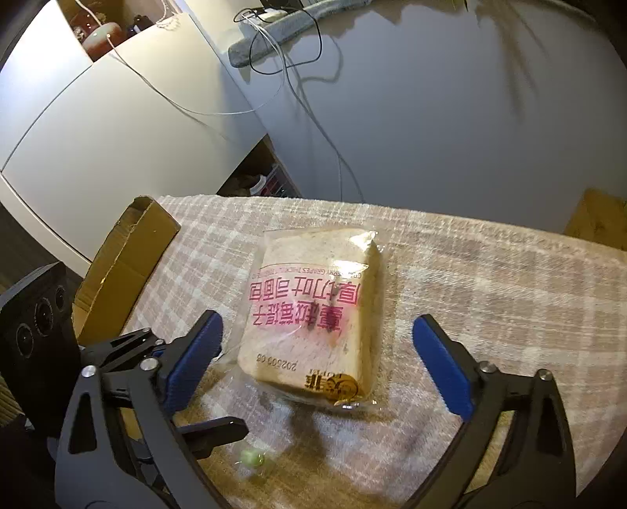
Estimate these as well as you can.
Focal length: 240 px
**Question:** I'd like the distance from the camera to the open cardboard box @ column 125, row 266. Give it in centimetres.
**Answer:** approximately 25.9 cm

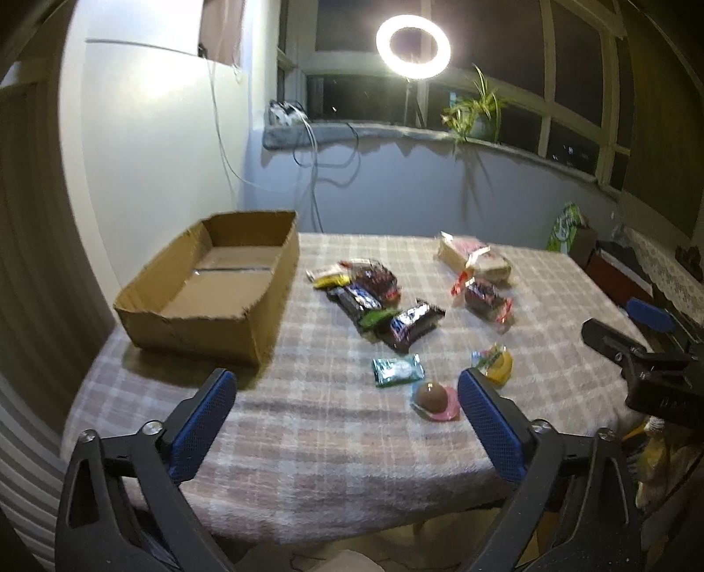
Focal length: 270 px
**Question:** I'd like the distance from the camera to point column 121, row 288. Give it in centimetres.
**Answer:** approximately 28.2 cm

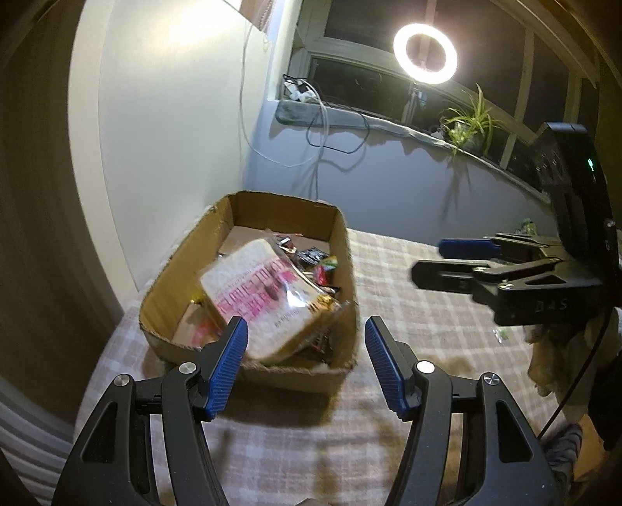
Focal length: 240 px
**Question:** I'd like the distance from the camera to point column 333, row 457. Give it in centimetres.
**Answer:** approximately 14.2 cm

